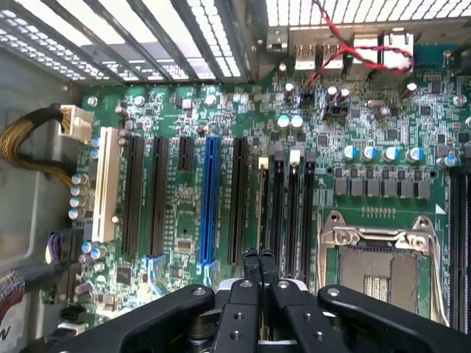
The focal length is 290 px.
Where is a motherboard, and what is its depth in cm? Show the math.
Position in the image: (329, 176)
Endpoints: (72, 190), (454, 186)
Size in the image = √((454 - 72)² + (190 - 186)²) = 382 px
Real size ≈ 27.1 cm
Depth = focal length × real size / size in the image = 290 × 27.1 / 382 = 20.6 cm
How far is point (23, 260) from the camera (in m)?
0.199
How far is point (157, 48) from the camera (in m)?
0.174
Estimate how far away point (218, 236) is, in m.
0.211
